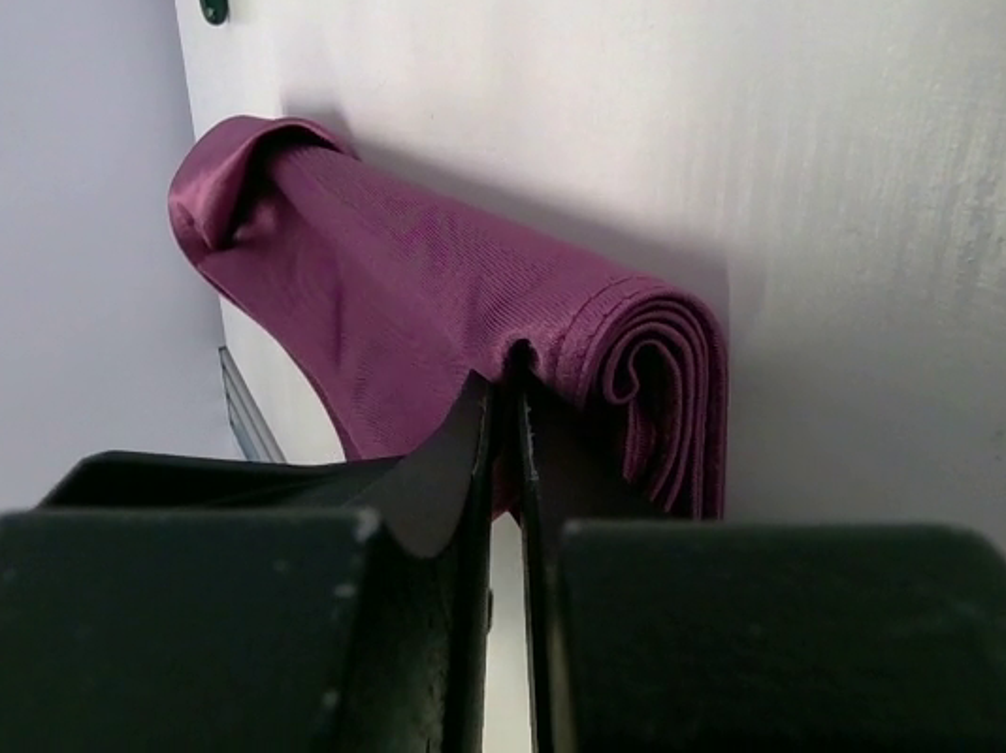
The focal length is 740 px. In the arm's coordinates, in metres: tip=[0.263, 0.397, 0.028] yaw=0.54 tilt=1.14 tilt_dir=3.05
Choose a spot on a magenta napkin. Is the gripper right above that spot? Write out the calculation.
Magenta napkin: at (396, 290)
Where the gripper would land: (570, 373)
Gap right in the picture: about -0.039 m
Gap up in the picture: about 0.011 m
Picture right, in the arm's axes = (cos(yaw), sin(yaw)) = (cos(0.54), sin(0.54)) = (0.858, 0.514)
Picture up, in the arm's axes = (-sin(yaw), cos(yaw)) = (-0.514, 0.858)
Move = gap right * picture right + gap up * picture up = -0.039 * (0.858, 0.514) + 0.011 * (-0.514, 0.858) = (-0.039, -0.011) m
Target = tip + move = (0.263, 0.397) + (-0.039, -0.011) = (0.224, 0.386) m
Distance to move = sqrt((-0.039)^2 + (-0.011)^2) = 0.041 m
Lined up (within 0.02 m)? 0.041 >= 0.02, so no
